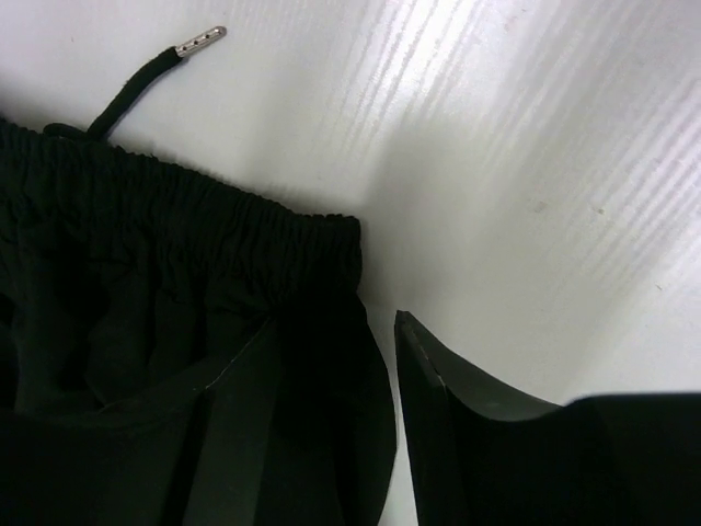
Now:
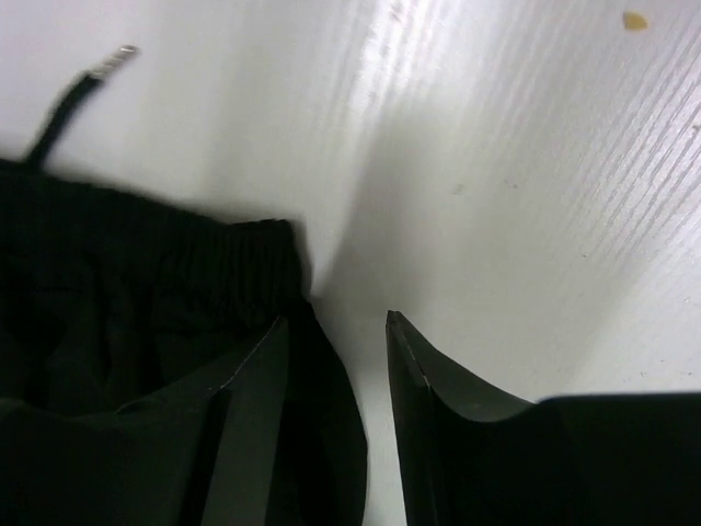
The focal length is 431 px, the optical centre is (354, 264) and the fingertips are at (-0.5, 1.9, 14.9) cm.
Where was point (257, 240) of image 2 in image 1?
[325, 232]
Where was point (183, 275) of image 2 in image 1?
[244, 257]
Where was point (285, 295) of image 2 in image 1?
[347, 288]
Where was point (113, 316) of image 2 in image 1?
[163, 292]
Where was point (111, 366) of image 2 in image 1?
[155, 343]
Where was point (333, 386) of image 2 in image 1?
[365, 384]
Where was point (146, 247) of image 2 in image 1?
[206, 227]
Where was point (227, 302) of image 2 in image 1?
[287, 289]
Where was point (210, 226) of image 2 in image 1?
[278, 212]
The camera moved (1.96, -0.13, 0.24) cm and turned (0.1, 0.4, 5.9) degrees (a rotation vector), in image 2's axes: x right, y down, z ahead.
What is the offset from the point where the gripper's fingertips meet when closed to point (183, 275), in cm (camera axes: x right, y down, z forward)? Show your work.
In image 1: (244, 257)
Lens distortion: small
Without the rotation = (244, 257) rotated by (-0.1, -0.4, -5.9) degrees = (241, 269)
Disparity in x = 241 - 183 = 58 px
Pixels from centre = 241 - 354 = -113 px
Depth = (focal length * move right - pixels from centre * move ahead) / disparity = (431 * 1.96 - (-113) * 0.24) / 58 = (844.76 - (-27.12)) / 58 = 871.88 / 58 = 15.0 cm
Right of the camera = (x - centre x) * depth / focal length = (183 - 354) * 15.0 / 431 = -6.0 cm
Down from the camera = (y - centre y) * depth / focal length = (275 - 264) * 15.0 / 431 = 0.4 cm
From the fingertips = (right, down, depth) - fingertips = (-6.0, 0.4, 15.0) - (-0.5, 1.9, 14.9) = (-5.5, -1.5, 0.1) cm
Would the fingertips close on that exact spot? no
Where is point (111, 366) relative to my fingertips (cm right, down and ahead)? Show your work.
In image 1: (155, 343)
Lens distortion: small
Without the rotation = (155, 343) rotated by (-0.1, -0.4, -5.9) degrees = (161, 364)
Disparity in x = 161 - 111 = 50 px
Pixels from centre = 161 - 354 = -193 px
Depth = (focal length * move right - pixels from centre * move ahead) / disparity = (431 * 1.96 - (-193) * 0.24) / 50 = (844.76 - (-46.32)) / 50 = 891.08 / 50 = 17.8 cm
Right of the camera ~ -10.2 cm
Down from the camera ~ 4.3 cm
From the fingertips = (right, down, depth) - fingertips = (-10.2, 4.3, 17.8) - (-0.5, 1.9, 14.9) = (-9.7, 2.4, 2.9) cm
Would the fingertips close on that exact spot? no
